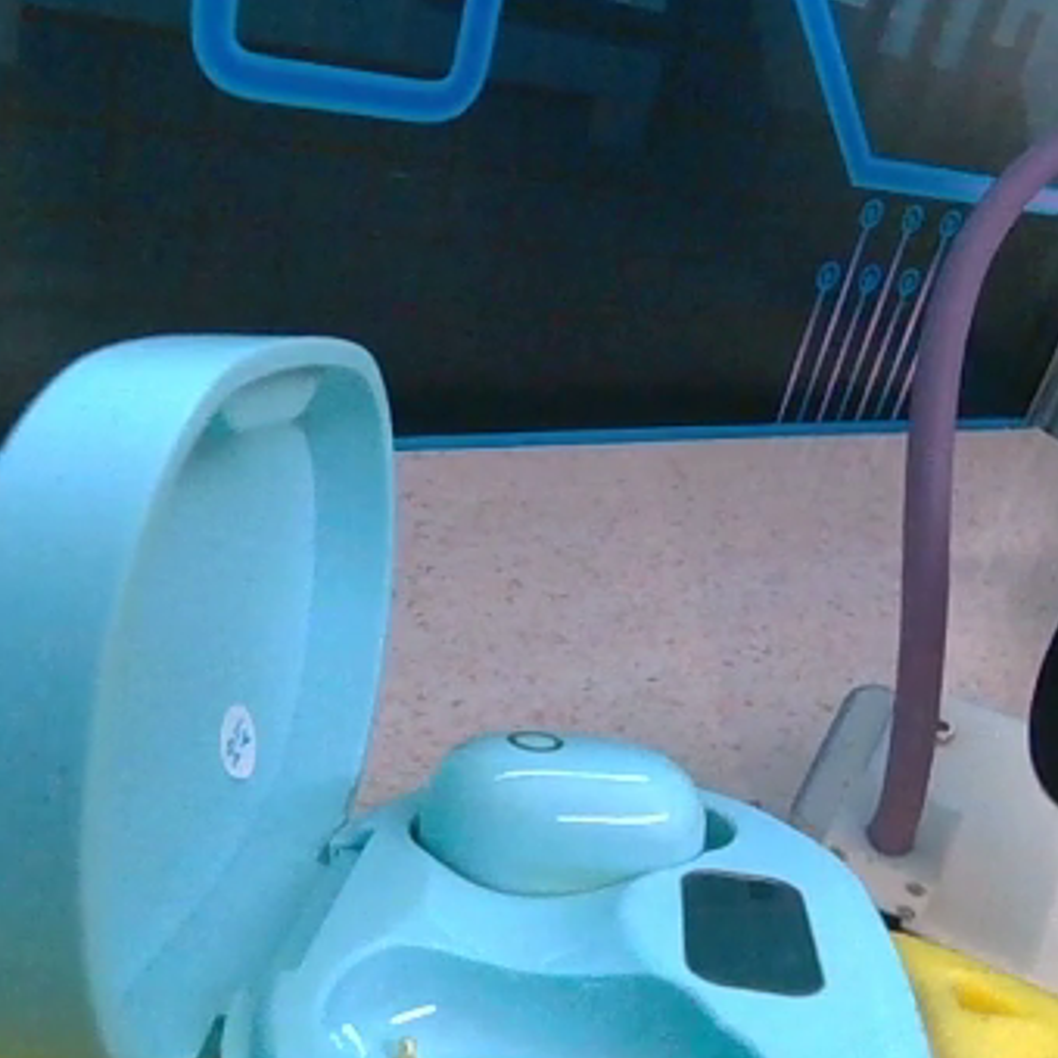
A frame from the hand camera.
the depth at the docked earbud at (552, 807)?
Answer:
8.3 cm
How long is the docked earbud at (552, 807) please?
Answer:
2.1 cm
